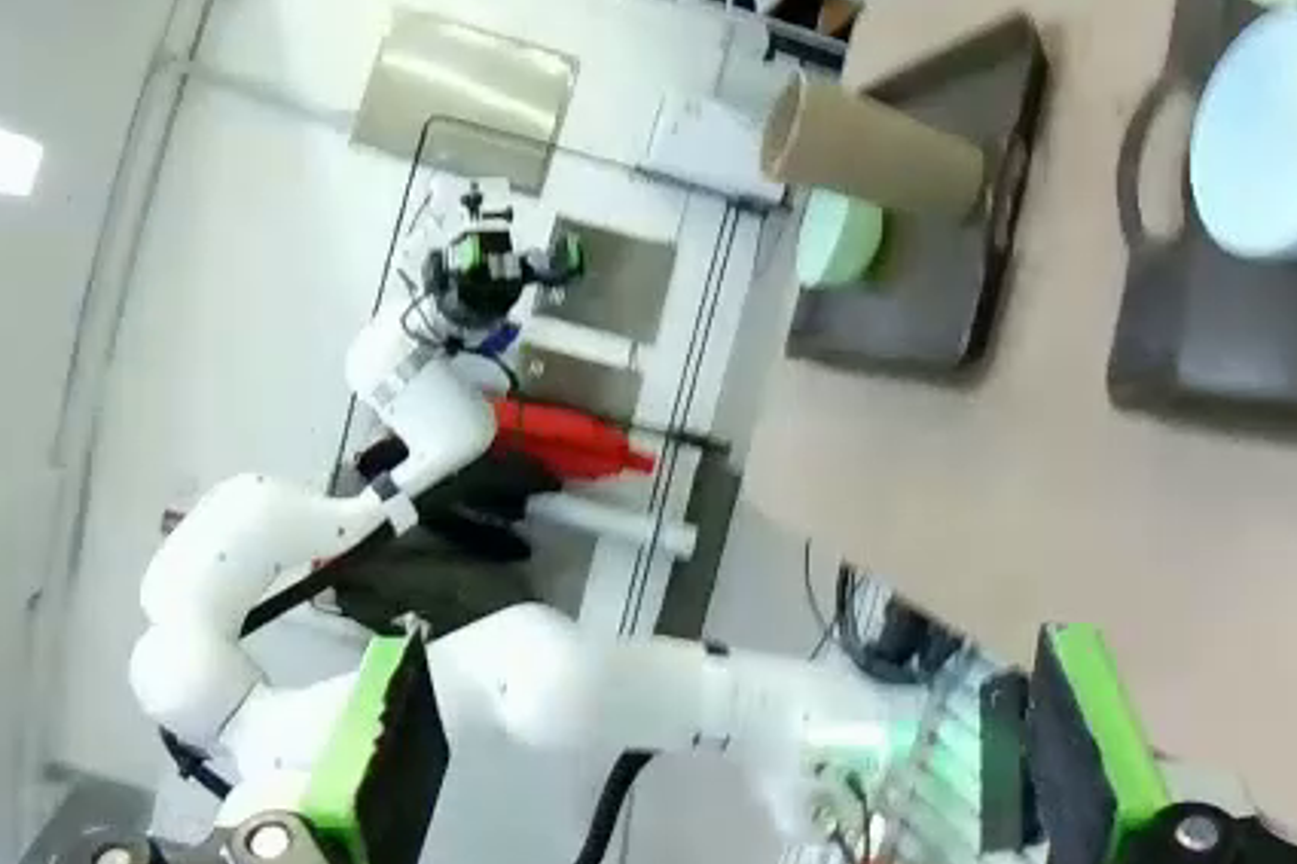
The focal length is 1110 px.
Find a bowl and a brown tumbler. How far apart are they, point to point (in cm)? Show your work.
Bowl: pixel (1295, 132), depth ~ 41.6 cm
Brown tumbler: pixel (834, 138), depth ~ 77.2 cm
Offset across the image ~ 17.0 cm
Depth offset = 77.2 - 41.6 = 35.6 cm
Total distance = sqrt(offset across the image**2 + depth offset**2) = sqrt(17.0**2 + 35.6**2) = 39.5 cm
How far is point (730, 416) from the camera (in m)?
4.444
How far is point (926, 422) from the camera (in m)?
0.823
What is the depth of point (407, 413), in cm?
105.2
